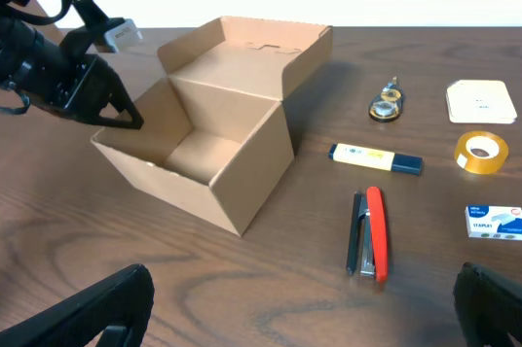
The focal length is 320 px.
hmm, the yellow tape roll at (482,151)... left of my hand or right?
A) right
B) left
A
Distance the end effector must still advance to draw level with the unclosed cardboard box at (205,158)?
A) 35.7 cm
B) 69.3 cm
A
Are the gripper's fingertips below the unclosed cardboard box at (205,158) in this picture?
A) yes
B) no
A
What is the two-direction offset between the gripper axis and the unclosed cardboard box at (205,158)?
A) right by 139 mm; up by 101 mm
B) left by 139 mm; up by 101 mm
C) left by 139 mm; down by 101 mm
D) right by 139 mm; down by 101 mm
C
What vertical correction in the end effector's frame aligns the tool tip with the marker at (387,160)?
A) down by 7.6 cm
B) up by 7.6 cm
A
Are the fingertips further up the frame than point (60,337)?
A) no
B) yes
B
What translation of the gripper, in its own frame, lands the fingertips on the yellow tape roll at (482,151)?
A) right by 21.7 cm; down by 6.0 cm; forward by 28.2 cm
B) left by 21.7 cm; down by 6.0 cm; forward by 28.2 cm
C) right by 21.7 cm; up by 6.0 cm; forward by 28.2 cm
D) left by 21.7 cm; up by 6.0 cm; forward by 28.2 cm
A
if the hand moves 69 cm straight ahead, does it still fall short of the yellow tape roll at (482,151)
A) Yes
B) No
B
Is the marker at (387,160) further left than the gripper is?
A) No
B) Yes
A
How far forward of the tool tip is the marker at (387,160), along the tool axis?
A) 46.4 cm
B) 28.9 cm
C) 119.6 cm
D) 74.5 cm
B
